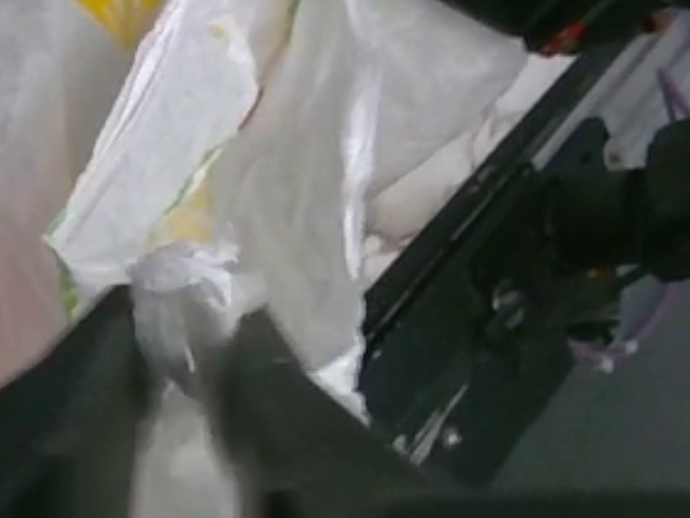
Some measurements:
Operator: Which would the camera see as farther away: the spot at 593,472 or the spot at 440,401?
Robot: The spot at 593,472.
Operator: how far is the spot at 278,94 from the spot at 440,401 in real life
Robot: Approximately 0.303 meters.
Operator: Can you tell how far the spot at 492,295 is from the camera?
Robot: Approximately 0.618 meters.
